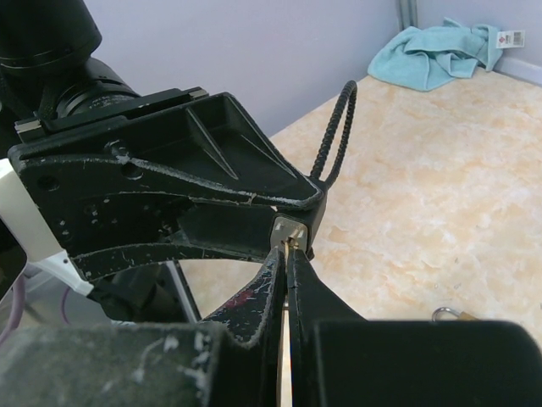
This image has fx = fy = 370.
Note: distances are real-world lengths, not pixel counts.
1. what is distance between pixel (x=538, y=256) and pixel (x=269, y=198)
17.3 inches
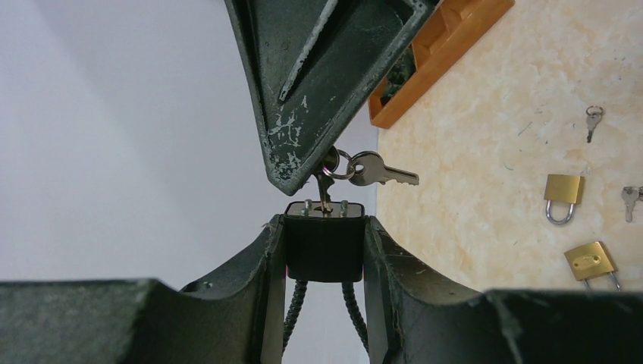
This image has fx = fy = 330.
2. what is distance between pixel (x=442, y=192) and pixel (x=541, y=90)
8.3 inches
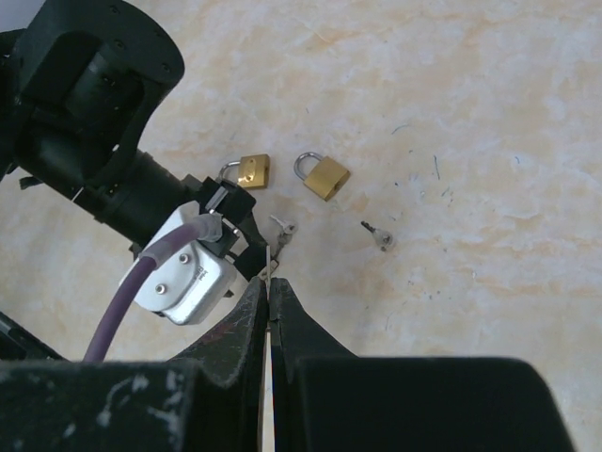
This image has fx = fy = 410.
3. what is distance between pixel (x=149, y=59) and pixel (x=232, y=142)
10.0 inches
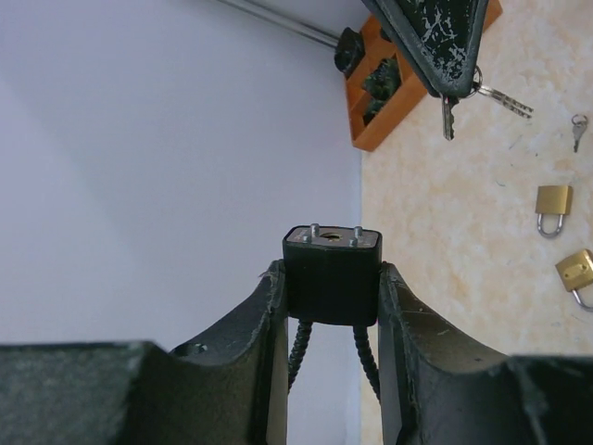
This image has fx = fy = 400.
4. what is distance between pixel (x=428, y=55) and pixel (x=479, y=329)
17.3 inches
